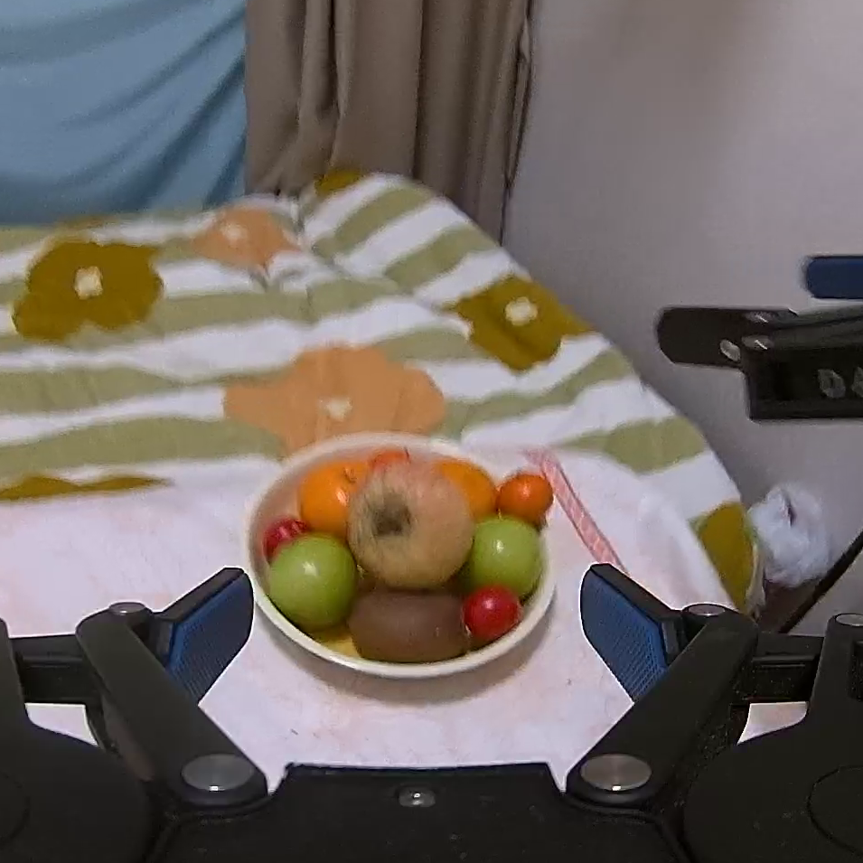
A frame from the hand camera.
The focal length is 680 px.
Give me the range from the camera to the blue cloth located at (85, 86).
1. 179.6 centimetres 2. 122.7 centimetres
2. 122.7 centimetres
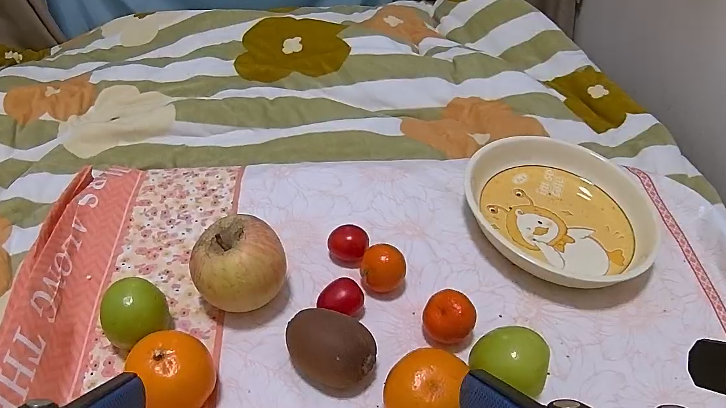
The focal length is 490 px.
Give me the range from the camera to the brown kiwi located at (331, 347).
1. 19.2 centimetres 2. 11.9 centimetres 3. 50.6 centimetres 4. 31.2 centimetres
4. 31.2 centimetres
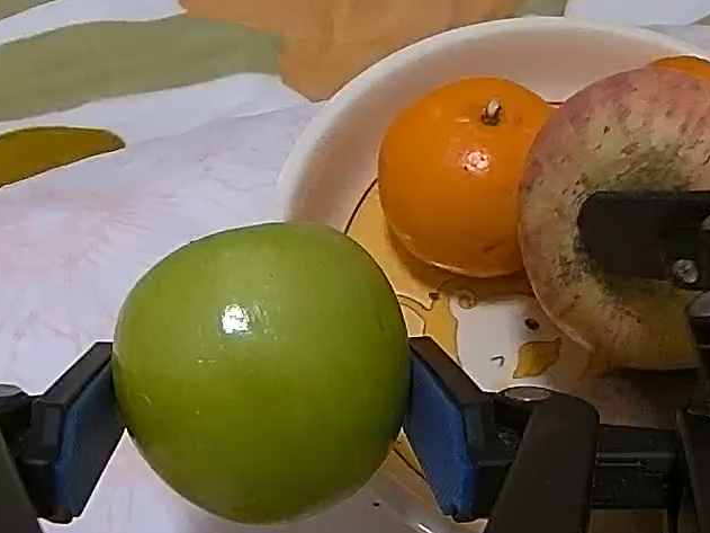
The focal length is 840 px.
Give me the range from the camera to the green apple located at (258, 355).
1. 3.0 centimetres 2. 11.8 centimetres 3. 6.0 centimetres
2. 11.8 centimetres
